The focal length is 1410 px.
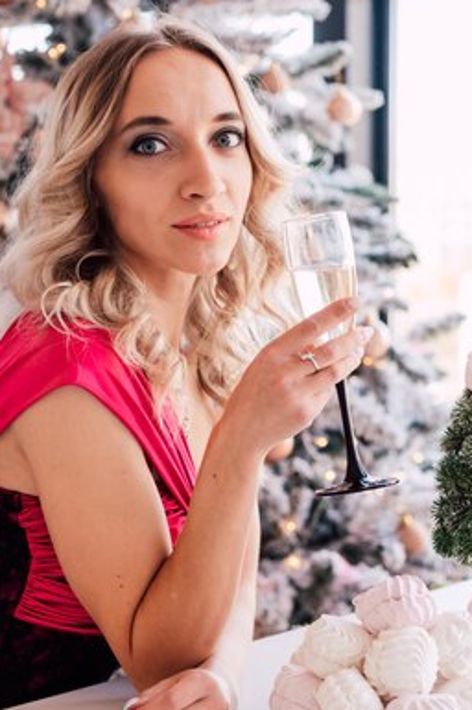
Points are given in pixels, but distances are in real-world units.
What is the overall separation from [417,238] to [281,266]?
1861 mm

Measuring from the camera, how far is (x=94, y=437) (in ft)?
5.61

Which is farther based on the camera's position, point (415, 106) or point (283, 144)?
point (415, 106)

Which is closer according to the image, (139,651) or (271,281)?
(139,651)

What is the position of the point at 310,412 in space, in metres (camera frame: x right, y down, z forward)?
(0.08, 0.06, 1.55)

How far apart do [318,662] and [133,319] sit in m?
0.64

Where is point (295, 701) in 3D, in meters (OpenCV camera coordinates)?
(0.06, 0.34, 1.41)

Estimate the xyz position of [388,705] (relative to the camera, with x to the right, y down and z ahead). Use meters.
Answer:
(0.15, 0.34, 1.36)

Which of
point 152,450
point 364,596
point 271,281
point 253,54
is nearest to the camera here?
point 364,596

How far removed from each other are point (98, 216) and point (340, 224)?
0.60 metres

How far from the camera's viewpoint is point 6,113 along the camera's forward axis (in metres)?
3.14

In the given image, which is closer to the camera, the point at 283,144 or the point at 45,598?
the point at 45,598

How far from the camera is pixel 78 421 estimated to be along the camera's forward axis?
1.72m

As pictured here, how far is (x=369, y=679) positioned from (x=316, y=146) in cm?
229

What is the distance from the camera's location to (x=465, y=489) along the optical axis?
1.55 meters

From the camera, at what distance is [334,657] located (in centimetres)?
138

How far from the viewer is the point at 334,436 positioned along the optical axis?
345cm

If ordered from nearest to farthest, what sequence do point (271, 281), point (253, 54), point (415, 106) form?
1. point (271, 281)
2. point (253, 54)
3. point (415, 106)

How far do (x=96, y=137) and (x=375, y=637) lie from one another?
0.85 metres

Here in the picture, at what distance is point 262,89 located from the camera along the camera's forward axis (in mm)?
3299

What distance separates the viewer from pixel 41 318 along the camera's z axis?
1875 millimetres

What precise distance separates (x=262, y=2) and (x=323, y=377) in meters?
1.99

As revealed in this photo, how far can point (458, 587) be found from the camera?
202 centimetres
